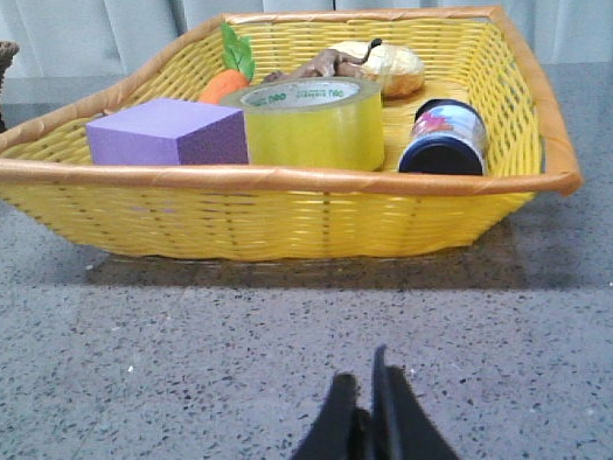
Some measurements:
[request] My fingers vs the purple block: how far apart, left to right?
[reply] Left by 103 mm
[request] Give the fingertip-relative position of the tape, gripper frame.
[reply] Left by 32 mm, up by 26 mm, forward by 261 mm
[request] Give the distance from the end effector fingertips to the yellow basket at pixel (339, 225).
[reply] 166 mm
